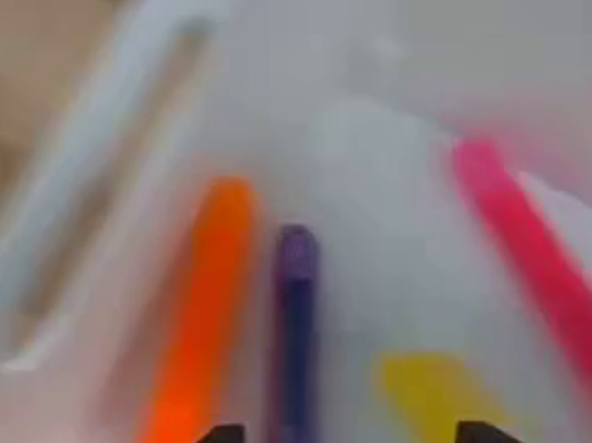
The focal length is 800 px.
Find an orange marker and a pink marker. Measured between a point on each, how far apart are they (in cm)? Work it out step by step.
Orange marker: at (192, 343), depth ≈ 16.0 cm
Pink marker: at (580, 324), depth ≈ 17.3 cm
Difference in the image plane ≈ 8.3 cm
Depth difference = 17.3 − 16.0 = 1.3 cm
Total distance = √(difference in the image plane² + depth difference²) = √(8.3² + 1.3²) = 8.4 cm
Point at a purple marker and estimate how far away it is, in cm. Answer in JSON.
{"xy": [299, 441], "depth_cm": 16.2}
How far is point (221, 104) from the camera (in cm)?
17.3
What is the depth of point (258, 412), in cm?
16.5
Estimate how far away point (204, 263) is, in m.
0.164
